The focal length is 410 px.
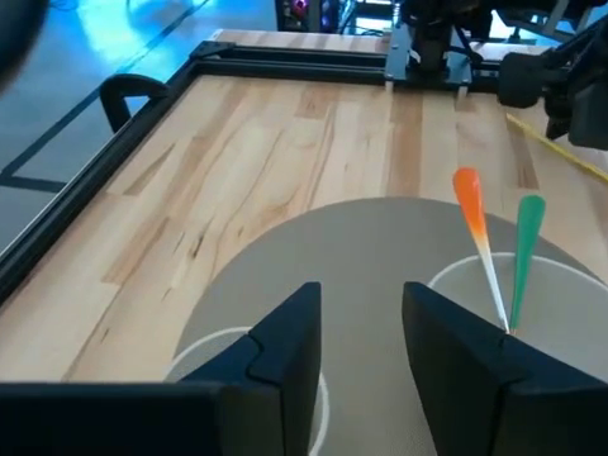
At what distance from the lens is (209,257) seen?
15.85 inches

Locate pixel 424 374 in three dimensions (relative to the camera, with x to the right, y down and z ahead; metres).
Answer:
(0.026, 0.032, 0.087)

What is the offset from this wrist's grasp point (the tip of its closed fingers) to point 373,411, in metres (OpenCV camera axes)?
(0.034, 0.112, 0.182)

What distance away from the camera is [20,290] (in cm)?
38.7

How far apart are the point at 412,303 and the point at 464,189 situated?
235mm

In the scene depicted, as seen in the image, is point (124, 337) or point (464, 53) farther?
point (464, 53)

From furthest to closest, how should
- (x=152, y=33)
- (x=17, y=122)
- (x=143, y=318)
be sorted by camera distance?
(x=152, y=33), (x=17, y=122), (x=143, y=318)

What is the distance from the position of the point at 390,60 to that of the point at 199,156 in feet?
1.056

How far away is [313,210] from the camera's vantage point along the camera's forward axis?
1.443ft

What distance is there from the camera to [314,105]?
595 millimetres

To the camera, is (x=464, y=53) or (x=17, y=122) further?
(x=17, y=122)

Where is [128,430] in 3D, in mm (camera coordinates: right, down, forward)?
(-15, 18, 37)

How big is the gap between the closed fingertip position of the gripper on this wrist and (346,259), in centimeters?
28.3

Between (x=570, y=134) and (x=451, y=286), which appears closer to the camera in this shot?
(x=451, y=286)

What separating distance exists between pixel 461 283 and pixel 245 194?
0.259 meters

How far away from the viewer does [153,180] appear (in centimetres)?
49.3

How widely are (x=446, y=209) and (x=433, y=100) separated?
9.22 inches

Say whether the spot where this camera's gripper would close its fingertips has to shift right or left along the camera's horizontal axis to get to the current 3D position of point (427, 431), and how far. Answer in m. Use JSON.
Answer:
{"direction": "right", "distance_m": 0.070}

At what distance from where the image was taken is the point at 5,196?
1.851m

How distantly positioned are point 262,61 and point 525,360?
68.3 centimetres

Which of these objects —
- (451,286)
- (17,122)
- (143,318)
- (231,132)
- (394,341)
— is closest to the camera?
(451,286)

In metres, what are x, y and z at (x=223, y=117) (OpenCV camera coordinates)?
(-0.112, -0.156, 0.587)

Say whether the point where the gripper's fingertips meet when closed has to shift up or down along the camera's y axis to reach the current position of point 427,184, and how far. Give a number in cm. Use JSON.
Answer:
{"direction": "up", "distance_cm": 7.0}

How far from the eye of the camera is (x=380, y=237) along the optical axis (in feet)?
1.336

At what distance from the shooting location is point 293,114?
0.580 meters

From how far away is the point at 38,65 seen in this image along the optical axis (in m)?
2.777
